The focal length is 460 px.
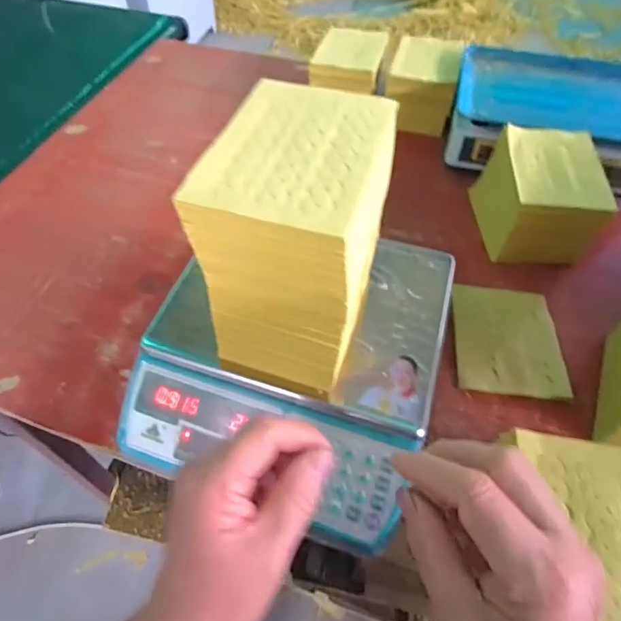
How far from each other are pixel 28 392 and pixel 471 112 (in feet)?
2.450

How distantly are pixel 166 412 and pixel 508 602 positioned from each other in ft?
1.172

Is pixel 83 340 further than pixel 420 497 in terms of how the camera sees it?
Yes

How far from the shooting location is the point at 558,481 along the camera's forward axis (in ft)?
1.381

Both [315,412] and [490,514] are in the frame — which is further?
[315,412]

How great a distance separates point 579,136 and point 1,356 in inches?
32.74

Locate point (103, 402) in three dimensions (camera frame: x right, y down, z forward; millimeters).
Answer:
(-254, 111, 560)

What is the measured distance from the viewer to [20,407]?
0.546 meters

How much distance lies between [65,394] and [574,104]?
876mm

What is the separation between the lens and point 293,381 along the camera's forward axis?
1.470ft

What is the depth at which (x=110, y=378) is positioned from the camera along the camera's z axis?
573mm

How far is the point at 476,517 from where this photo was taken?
0.222 metres

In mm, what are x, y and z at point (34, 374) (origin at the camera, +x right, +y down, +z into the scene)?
(-346, 79, 565)

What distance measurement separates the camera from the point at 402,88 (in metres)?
0.804

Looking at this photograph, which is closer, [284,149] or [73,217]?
[284,149]

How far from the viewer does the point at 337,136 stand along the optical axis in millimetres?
338

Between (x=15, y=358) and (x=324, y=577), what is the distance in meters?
0.681

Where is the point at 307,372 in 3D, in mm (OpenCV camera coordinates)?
(-4, 56, 437)

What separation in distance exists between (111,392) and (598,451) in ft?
1.688

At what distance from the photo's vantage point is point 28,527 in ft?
4.149

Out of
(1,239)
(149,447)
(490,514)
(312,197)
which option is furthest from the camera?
(1,239)

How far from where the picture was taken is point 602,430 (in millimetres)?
527

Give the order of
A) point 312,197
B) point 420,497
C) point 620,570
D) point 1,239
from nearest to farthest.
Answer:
1. point 420,497
2. point 312,197
3. point 620,570
4. point 1,239
